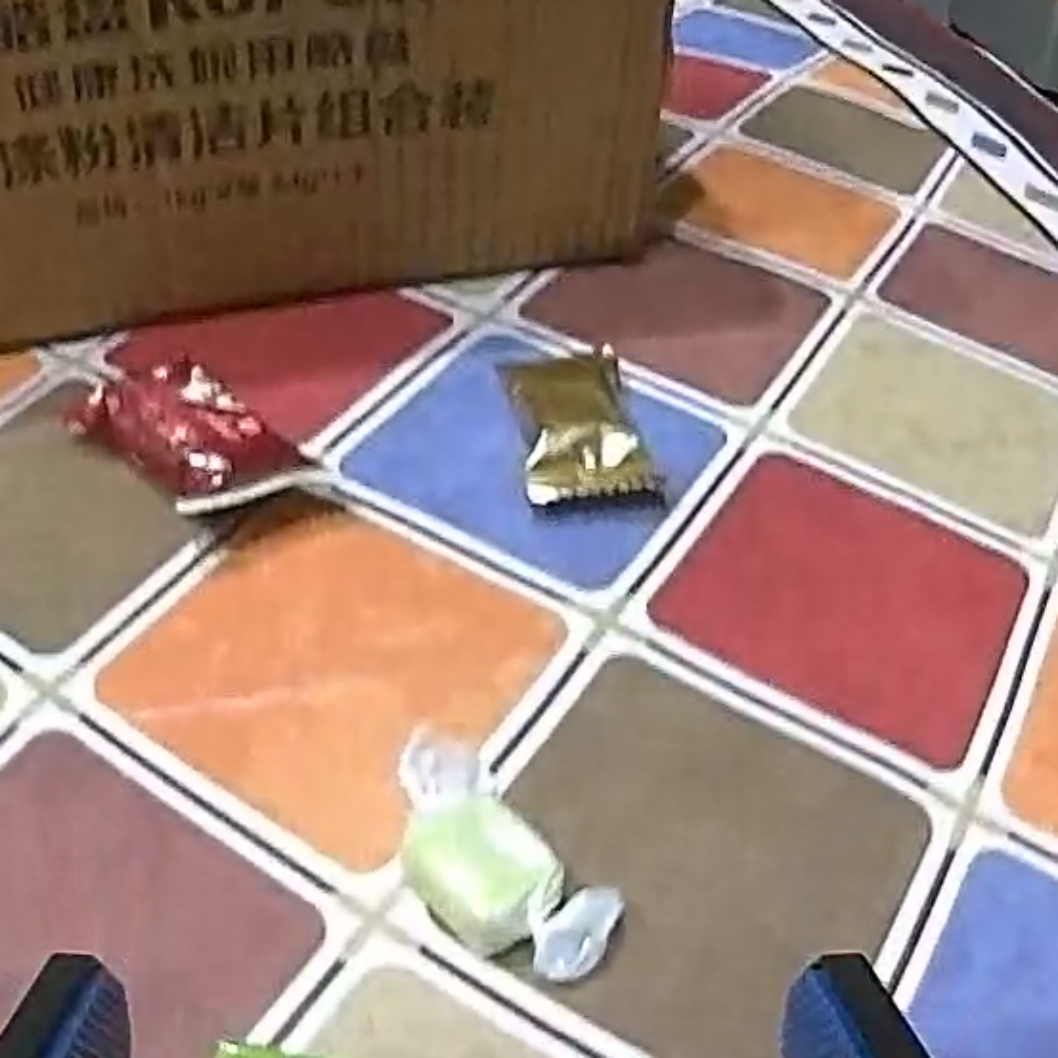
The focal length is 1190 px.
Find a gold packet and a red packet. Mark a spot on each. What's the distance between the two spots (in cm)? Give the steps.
Gold packet: pixel (582, 442), depth ≈ 24.5 cm
Red packet: pixel (176, 425), depth ≈ 23.5 cm
Offset across the image ≈ 8.4 cm
Depth offset = 24.5 − 23.5 = 1.0 cm
Distance = √(offset across the image² + depth offset²) = √(8.4² + 1.0²) = 8.5 cm
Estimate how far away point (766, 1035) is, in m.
0.169
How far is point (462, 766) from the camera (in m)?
0.195
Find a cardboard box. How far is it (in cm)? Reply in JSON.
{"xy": [71, 27], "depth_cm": 22.1}
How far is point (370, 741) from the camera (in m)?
0.205
